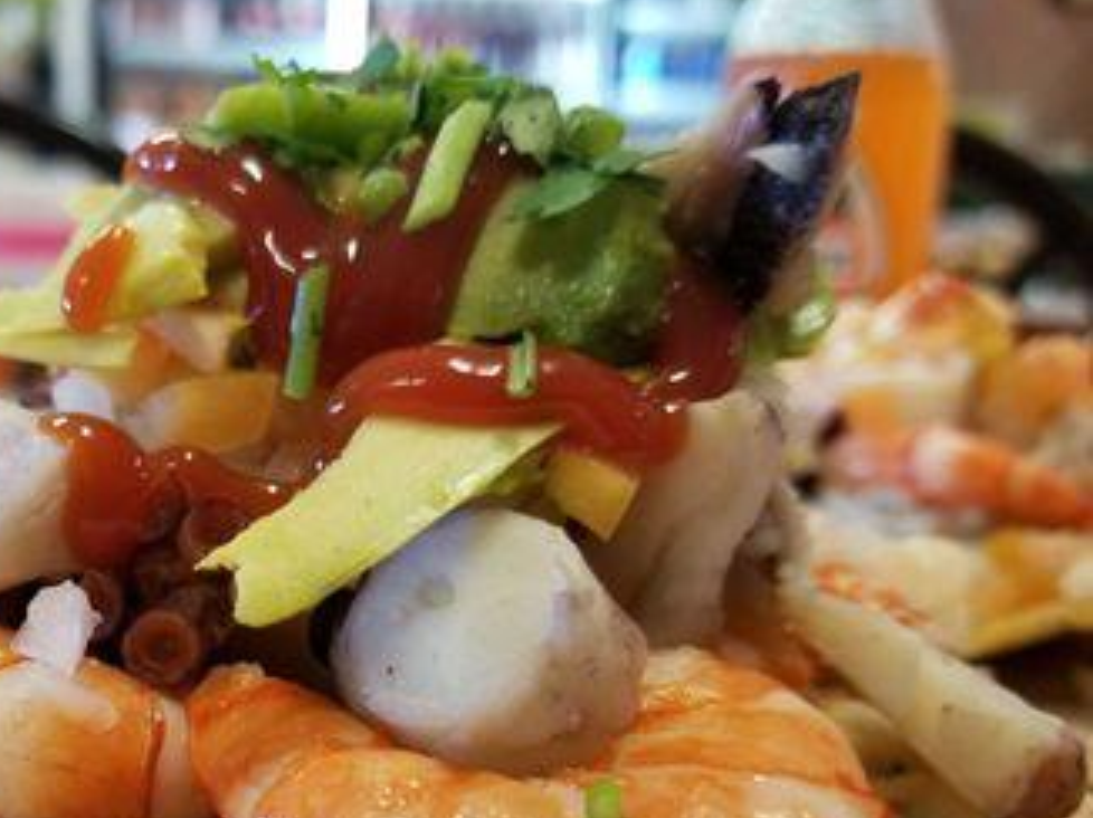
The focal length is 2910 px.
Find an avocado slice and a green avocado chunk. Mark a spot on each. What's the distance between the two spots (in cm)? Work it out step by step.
Avocado slice: at (367, 511), depth ≈ 22.7 cm
Green avocado chunk: at (571, 276), depth ≈ 23.8 cm
Offset across the image ≈ 2.6 cm
Depth offset = 23.8 - 22.7 = 1.1 cm
Distance = √(offset across the image² + depth offset²) = √(2.6² + 1.1²) = 2.8 cm
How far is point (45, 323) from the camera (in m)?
0.254
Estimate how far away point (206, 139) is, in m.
0.250
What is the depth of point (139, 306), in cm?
24.6
